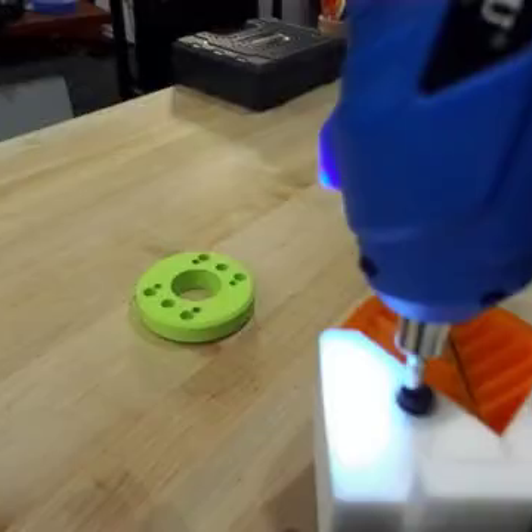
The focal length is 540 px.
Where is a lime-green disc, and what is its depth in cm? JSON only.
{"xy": [197, 285], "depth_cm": 42.9}
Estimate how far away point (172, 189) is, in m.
0.554
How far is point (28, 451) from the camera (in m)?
0.313
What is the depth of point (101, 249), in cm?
46.9
